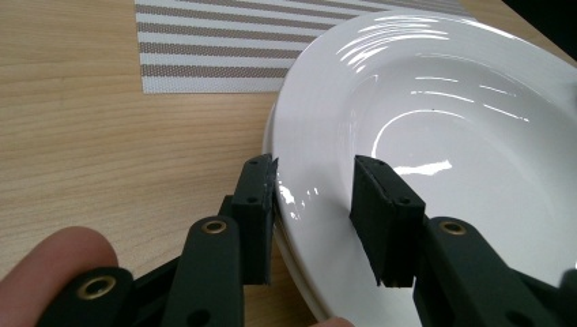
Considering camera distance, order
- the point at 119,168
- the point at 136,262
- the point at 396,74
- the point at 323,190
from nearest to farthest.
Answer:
1. the point at 323,190
2. the point at 136,262
3. the point at 119,168
4. the point at 396,74

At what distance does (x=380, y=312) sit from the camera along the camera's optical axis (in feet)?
0.271

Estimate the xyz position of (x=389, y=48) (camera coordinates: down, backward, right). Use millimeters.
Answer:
(-68, -175, 60)

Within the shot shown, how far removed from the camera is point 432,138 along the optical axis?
0.183m

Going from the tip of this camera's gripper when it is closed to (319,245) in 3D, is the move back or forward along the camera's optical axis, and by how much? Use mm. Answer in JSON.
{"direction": "back", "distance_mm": 24}

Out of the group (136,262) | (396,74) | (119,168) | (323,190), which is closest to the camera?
(323,190)

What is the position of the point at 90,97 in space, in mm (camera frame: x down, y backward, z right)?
(-36, -161, -109)

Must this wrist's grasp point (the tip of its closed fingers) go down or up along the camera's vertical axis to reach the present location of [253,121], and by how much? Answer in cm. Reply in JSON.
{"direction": "up", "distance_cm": 3.4}

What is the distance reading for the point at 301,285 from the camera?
0.088 m

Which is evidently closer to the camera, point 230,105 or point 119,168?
point 119,168

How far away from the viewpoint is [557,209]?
0.568 ft

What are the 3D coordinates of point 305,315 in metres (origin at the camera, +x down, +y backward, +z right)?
(0.067, -0.131, 0.007)

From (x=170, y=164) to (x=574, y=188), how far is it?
0.235 m

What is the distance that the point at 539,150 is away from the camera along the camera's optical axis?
18.4 cm

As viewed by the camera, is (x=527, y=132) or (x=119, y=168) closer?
(x=119, y=168)

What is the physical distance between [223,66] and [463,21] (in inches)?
6.37

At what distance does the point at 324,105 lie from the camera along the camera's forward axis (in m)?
0.131

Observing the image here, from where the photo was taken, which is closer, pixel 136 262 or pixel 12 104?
pixel 136 262

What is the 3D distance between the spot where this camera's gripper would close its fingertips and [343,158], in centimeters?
2.1

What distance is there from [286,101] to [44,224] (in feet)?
0.367

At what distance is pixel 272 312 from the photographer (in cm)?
12.7

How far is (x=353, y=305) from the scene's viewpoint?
82 millimetres

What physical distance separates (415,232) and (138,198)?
0.398 ft

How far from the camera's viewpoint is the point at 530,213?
0.171 metres

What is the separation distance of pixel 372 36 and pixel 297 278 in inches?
5.72

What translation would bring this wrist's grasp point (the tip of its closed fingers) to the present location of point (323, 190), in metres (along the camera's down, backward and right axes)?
(0.002, 0.012, 0.002)

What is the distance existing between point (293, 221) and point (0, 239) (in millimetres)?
115
